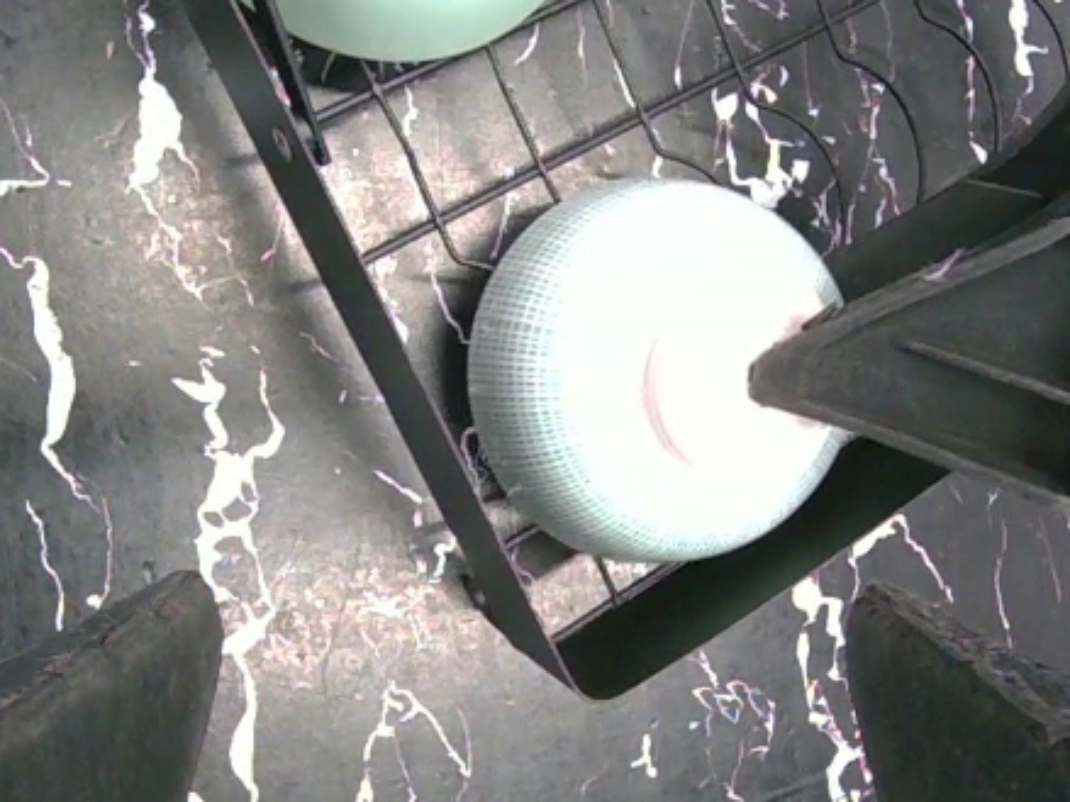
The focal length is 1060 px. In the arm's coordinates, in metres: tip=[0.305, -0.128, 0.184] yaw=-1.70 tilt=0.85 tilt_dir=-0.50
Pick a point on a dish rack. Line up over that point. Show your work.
Dish rack: at (761, 52)
Going straight down, the gripper lands at: (313, 472)
Error right in the picture ≈ 0.146 m
Error up in the picture ≈ 0.132 m
Picture right, in the arm's axes = (cos(yaw), sin(yaw)) = (cos(-1.70), sin(-1.70)) = (-0.129, -0.992)
Picture up, in the arm's axes = (-sin(yaw), cos(yaw)) = (0.992, -0.129)
Move = error right × picture right + error up × picture up = 0.146 × (-0.129, -0.992) + 0.132 × (0.992, -0.129) = (0.112, -0.162) m
New position = tip + move = (0.305, -0.128) + (0.112, -0.162) = (0.417, -0.290) m
Length of the move = √(0.112² + (-0.162)²) = 0.197 m
Lined up before the move (within 0.02 m)? 0.197 ≥ 0.02, so no
